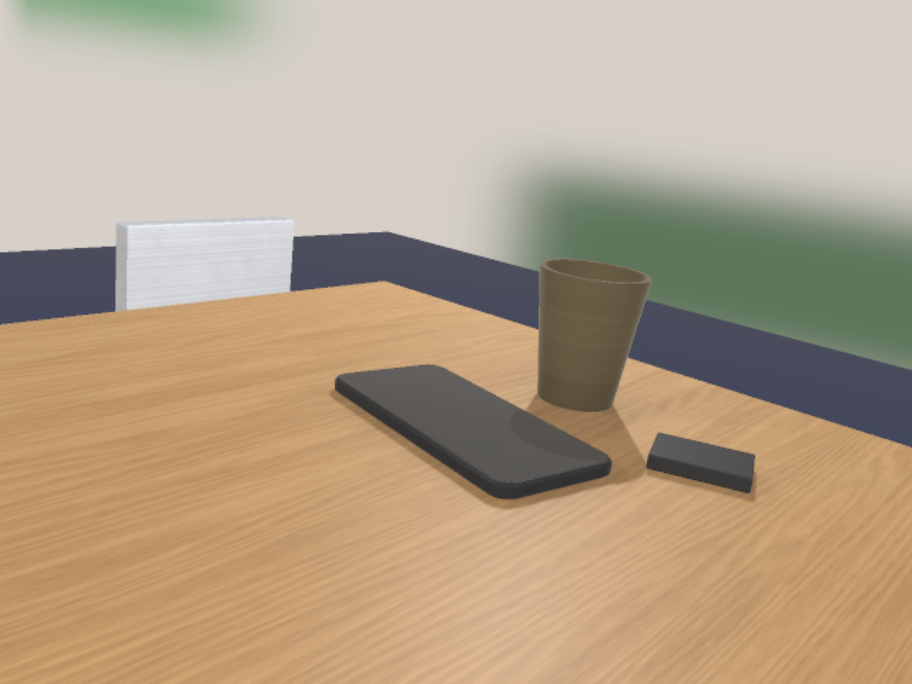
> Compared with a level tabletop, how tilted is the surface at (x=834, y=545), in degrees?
0
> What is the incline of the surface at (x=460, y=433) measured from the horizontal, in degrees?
0
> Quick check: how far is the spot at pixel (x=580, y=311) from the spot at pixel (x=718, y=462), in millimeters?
111
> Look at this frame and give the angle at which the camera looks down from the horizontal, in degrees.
16
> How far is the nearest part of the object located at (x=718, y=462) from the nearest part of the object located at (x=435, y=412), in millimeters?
21
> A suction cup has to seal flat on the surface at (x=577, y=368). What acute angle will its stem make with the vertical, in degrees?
83
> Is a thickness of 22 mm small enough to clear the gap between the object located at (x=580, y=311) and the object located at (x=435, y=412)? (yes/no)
yes
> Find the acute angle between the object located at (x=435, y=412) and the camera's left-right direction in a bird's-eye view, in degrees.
53
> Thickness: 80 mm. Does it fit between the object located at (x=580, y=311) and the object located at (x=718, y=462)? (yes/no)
no
